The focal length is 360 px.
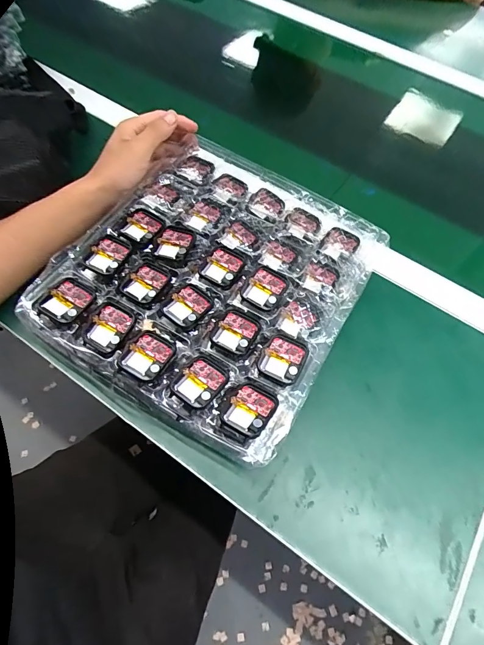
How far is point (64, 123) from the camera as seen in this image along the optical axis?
44.6cm

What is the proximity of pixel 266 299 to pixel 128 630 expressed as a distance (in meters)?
0.401

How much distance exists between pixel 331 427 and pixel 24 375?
1.006 metres

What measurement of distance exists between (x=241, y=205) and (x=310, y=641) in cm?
98.8

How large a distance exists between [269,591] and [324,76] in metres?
1.367

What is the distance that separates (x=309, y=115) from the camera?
114.8cm

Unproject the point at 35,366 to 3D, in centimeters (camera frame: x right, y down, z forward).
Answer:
(-60.2, 12.7, 106.4)

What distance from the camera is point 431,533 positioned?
31.7 cm

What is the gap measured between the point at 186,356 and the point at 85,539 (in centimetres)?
30.9

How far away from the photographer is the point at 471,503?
32.9 centimetres

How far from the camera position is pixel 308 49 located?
0.999 m

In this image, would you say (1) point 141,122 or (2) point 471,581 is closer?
(2) point 471,581

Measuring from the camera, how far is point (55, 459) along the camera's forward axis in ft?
1.741

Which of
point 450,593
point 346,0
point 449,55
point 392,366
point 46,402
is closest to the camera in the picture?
point 450,593

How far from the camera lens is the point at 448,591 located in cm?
29.8

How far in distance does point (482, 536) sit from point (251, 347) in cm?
25.9

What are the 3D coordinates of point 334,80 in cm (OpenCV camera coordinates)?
(26.8, -70.2, 105.9)

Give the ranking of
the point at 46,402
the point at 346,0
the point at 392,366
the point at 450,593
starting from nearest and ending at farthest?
the point at 450,593 < the point at 392,366 < the point at 346,0 < the point at 46,402

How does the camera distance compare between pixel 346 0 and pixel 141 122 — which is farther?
pixel 346 0

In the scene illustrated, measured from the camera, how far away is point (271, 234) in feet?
1.287

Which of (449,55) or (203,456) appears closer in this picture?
(203,456)

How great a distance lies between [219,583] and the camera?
88.5 centimetres

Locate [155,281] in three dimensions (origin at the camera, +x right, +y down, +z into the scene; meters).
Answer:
(-0.084, -0.040, 0.352)
